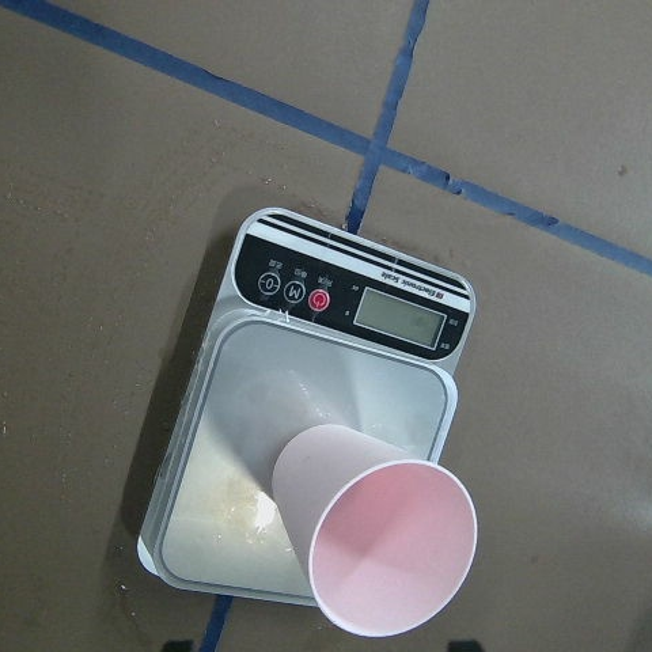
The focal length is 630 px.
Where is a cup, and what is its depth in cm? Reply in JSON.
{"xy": [378, 519], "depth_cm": 31.3}
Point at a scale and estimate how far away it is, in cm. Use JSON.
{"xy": [336, 329], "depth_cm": 34.7}
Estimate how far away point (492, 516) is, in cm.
42.4
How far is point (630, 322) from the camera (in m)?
0.43
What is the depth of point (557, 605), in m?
0.45
